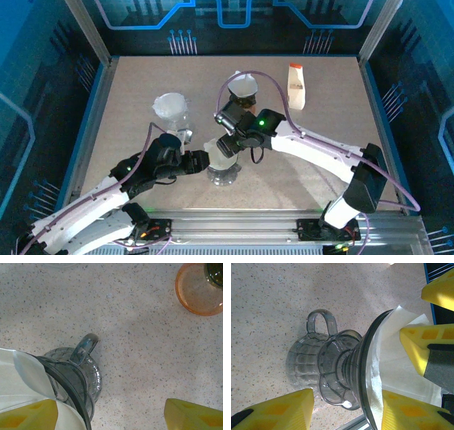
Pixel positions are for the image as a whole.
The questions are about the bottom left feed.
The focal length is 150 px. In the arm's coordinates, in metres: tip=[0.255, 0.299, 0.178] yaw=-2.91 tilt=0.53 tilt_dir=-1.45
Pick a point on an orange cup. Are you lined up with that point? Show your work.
Orange cup: pixel (196, 293)
Spot straight below the gripper: (104, 377)
Gap right in the image ≈ 0.165 m
Gap up in the image ≈ 0.145 m
Image right, in the arm's axes = (cos(yaw), sin(yaw)) = (cos(-2.91), sin(-2.91)) = (-0.973, -0.230)
Image up, in the arm's axes = (-sin(yaw), cos(yaw)) = (0.230, -0.973)
Move = gap right × image right + gap up × image up = 0.165 × (-0.973, -0.230) + 0.145 × (0.230, -0.973) = (-0.127, -0.179) m
Goal = tip + move = (0.255, 0.299) + (-0.127, -0.179) = (0.128, 0.120) m
Length of the move = √((-0.127)² + (-0.179)²) = 0.219 m
Lined up (within 0.02 m)? 0.219 ≥ 0.02, so no
